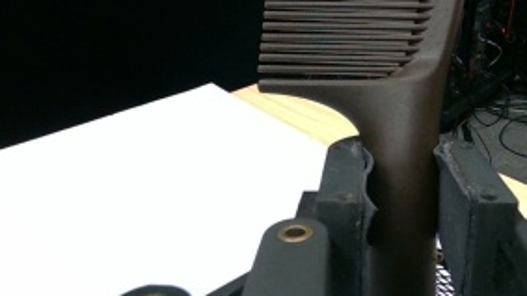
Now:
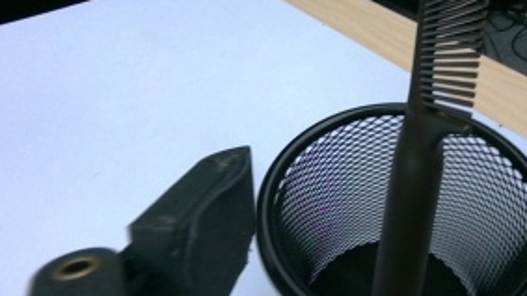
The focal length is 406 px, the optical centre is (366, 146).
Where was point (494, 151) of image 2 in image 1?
hidden
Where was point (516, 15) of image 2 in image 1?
[500, 111]
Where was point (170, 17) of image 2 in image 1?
[159, 138]
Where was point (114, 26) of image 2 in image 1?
[103, 150]
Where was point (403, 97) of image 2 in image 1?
hidden
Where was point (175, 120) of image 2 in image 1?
[155, 248]
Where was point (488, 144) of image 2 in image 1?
hidden
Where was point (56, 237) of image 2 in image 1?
out of view
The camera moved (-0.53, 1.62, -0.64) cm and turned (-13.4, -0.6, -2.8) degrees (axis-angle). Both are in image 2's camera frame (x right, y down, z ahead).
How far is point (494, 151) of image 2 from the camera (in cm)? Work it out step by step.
In image 1: hidden, so can't triangulate
Depth by eye ≈ 14.1 cm
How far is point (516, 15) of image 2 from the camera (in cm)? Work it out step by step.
In image 1: (500, 111)
Lens distortion: small
With the camera's turn undone = (500, 111) rotated by (13.4, 0.6, 2.8) degrees = (515, 18)
Parallax in y = 18 - 15 = 3 px, too small to triangulate
Depth by eye ≈ 176.6 cm
